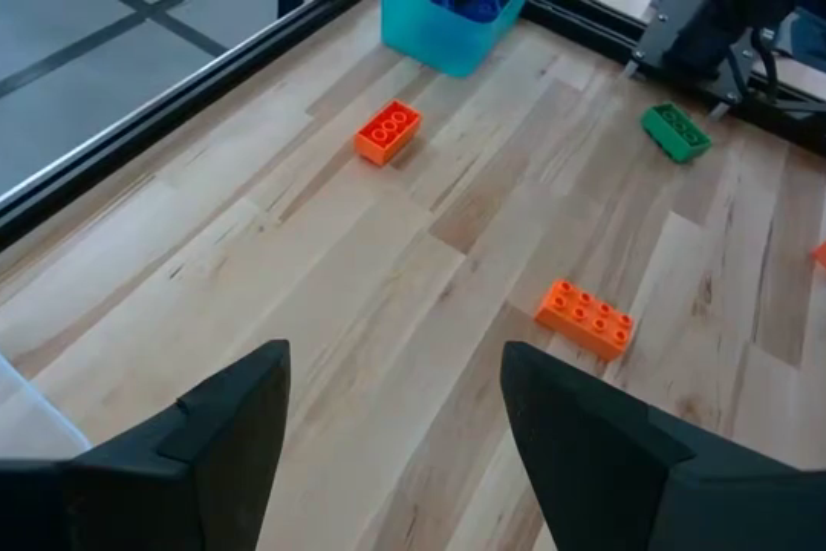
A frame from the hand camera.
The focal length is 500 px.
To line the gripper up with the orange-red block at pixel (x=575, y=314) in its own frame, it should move 0.146 m right and 0.091 m down.
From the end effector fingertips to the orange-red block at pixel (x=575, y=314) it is 0.290 m.
